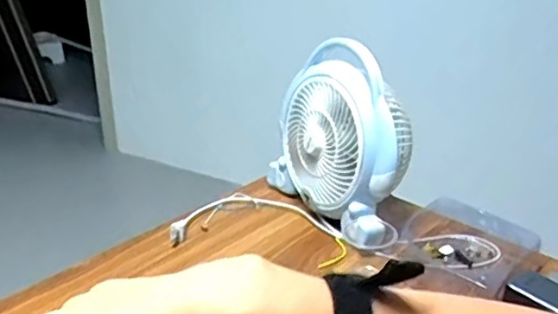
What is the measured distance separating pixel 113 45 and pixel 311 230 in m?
2.068

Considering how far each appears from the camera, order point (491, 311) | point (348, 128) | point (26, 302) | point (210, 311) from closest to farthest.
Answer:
point (210, 311), point (491, 311), point (26, 302), point (348, 128)

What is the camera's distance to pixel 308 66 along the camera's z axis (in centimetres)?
96.6

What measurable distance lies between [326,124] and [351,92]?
0.062m

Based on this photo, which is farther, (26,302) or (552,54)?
(552,54)

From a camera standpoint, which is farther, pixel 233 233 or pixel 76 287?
pixel 233 233

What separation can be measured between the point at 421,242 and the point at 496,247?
0.116 metres

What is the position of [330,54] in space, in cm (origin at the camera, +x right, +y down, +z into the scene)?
(7.6, -15.0, 89.0)

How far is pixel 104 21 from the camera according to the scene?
2706 millimetres

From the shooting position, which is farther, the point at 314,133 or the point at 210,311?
the point at 314,133

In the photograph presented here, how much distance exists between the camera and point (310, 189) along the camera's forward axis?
0.907m

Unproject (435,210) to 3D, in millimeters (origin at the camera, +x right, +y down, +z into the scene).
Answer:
(250, 85, 944)

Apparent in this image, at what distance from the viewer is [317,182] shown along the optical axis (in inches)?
35.18

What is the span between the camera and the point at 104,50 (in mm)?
2796

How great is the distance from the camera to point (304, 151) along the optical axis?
2.984 ft

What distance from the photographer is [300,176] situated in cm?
93.8

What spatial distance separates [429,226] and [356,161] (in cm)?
16.6

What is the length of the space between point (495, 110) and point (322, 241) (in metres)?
0.491

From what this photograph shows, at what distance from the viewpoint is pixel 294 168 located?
0.955m

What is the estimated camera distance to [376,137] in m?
0.810

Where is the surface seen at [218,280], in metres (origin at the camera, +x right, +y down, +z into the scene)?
(-0.028, 0.059, 0.291)

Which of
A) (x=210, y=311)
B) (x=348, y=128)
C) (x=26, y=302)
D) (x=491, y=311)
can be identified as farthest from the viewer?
(x=348, y=128)

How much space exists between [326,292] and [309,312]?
1.6cm
